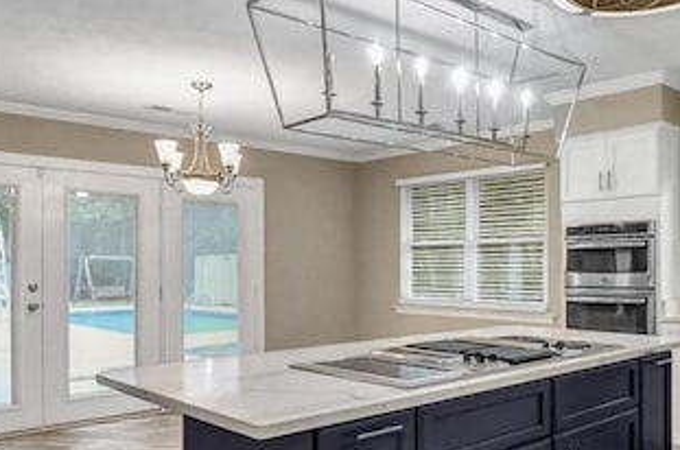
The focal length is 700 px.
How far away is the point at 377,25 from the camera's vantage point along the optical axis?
11.8 feet

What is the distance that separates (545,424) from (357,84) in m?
3.11

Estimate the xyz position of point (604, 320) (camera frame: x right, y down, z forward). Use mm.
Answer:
(1766, 633, 4418)

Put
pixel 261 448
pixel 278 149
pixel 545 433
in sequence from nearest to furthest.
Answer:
pixel 261 448
pixel 545 433
pixel 278 149

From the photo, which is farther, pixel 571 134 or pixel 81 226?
pixel 81 226

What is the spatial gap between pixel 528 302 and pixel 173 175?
118 inches

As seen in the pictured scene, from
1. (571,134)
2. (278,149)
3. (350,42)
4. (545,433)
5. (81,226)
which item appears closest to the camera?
(545,433)

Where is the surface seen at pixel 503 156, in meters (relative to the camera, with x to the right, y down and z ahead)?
(1.38, -0.57, 5.72)

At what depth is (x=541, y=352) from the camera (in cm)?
243

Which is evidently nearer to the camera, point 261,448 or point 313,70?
point 261,448

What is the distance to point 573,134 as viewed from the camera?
476cm

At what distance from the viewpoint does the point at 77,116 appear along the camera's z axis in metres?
5.73

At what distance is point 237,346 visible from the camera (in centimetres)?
649

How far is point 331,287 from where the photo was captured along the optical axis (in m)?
7.13

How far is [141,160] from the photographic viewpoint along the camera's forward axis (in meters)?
6.04

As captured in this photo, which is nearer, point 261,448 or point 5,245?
point 261,448

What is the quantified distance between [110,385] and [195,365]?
361mm

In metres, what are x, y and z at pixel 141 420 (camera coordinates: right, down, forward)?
(-1.56, 1.58, 5.78)

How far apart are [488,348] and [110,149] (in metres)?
4.20

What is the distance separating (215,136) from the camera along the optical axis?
6488mm

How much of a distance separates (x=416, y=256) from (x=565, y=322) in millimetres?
2164

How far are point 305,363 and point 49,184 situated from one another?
386 centimetres

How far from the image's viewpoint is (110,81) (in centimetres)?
483
